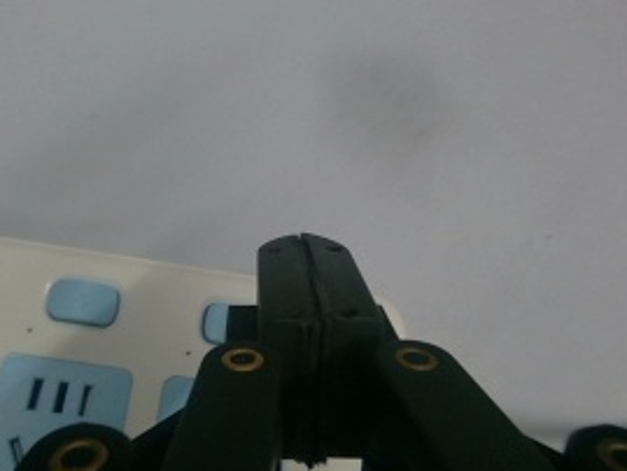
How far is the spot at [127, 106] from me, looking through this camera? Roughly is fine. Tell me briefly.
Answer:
Depth: 0.19 meters.
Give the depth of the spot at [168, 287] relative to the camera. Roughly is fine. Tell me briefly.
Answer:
Around 0.14 meters.
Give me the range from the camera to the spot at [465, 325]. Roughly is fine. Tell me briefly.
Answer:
Its depth is about 0.19 meters.
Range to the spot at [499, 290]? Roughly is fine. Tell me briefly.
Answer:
Around 0.20 meters.
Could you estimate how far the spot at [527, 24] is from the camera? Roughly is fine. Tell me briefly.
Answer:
Somewhere near 0.26 meters.
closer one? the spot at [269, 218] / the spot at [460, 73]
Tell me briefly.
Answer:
The nearer one is the spot at [269, 218].
